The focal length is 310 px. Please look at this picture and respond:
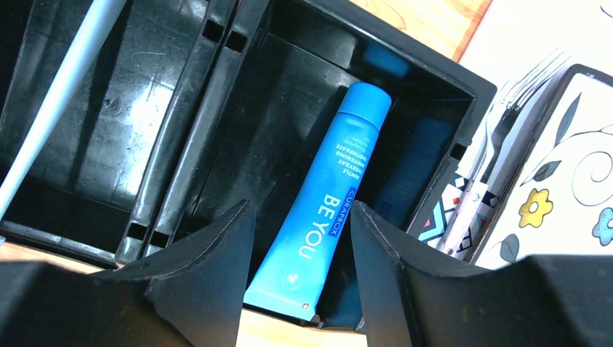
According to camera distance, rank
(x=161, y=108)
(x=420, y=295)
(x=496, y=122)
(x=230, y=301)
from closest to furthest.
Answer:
(x=420, y=295), (x=230, y=301), (x=161, y=108), (x=496, y=122)

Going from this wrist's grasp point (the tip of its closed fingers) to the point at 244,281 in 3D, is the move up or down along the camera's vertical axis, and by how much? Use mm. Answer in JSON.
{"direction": "down", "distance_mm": 27}

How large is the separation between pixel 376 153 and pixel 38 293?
0.206m

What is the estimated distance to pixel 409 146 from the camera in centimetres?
18.2

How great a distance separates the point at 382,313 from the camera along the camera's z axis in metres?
0.091

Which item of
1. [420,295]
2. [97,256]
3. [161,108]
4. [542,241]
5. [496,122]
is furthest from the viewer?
[542,241]

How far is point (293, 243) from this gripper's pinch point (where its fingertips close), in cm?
4.1

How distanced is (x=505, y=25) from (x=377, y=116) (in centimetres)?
11.8

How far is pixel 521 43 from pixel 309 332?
0.267m

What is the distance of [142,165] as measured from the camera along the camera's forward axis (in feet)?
0.653

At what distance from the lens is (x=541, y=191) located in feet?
0.772

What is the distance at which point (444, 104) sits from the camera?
0.538ft

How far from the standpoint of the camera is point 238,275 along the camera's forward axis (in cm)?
11.6

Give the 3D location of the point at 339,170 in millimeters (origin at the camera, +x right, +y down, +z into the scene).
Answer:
(21, -1, 182)

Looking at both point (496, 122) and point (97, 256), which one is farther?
point (496, 122)

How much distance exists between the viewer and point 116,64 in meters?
0.185

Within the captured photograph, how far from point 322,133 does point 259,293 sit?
0.361ft

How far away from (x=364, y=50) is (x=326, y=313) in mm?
158

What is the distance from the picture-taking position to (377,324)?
0.318ft

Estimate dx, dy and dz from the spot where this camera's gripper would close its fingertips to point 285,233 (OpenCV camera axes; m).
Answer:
(-0.004, 0.019, 0.035)

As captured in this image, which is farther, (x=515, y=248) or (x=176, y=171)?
(x=515, y=248)

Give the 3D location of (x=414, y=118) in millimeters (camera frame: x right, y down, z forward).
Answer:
(68, -33, 188)

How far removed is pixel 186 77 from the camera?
0.399ft

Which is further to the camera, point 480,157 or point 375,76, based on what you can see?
point 480,157

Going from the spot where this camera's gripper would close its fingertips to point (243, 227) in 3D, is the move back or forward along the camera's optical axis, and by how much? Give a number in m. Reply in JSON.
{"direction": "back", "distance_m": 0.025}

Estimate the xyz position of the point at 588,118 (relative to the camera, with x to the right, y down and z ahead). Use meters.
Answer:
(0.208, -0.039, 0.224)

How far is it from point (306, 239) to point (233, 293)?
0.261 feet
